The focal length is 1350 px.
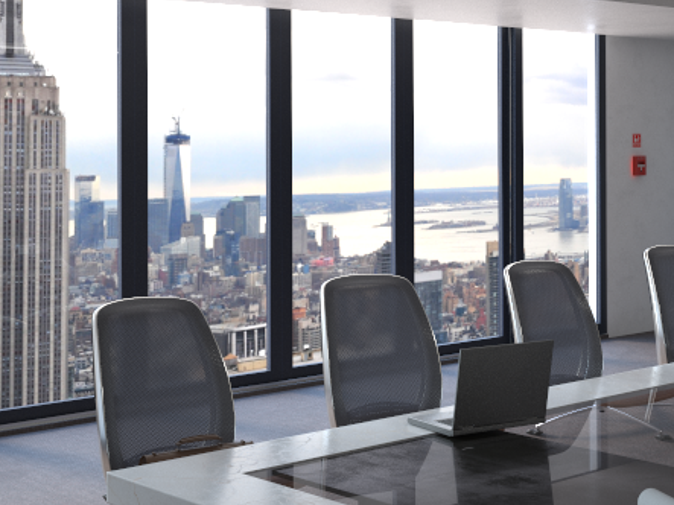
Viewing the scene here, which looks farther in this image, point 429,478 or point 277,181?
point 277,181

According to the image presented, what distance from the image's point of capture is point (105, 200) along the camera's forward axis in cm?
829

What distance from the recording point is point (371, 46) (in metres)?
9.62

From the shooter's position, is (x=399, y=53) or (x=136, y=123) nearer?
(x=136, y=123)

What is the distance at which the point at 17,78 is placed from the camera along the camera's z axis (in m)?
7.85

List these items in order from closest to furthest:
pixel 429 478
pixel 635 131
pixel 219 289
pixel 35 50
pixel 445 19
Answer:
pixel 429 478 → pixel 35 50 → pixel 219 289 → pixel 445 19 → pixel 635 131

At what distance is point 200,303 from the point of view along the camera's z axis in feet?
28.9

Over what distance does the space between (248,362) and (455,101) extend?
2.65 metres

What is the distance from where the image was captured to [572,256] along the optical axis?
11112 mm

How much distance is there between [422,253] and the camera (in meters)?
10.1

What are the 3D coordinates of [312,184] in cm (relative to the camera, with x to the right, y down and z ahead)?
(-17, -47, 934)

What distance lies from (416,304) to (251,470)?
1.45m

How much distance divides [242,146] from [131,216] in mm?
966

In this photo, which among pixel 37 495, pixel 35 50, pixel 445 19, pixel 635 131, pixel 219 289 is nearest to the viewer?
pixel 37 495

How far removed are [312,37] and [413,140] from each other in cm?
119

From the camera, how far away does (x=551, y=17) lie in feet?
30.9

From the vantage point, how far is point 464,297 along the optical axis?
1039 cm

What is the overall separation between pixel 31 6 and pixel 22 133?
2.44ft

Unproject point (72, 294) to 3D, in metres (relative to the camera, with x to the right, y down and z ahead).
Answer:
(-1.58, 0.24, 8.18)

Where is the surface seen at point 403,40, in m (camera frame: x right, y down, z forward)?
(0.49, -1.56, 9.80)

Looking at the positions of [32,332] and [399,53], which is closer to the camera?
[32,332]

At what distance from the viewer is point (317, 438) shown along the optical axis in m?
4.24

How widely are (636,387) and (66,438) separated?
3.83 meters
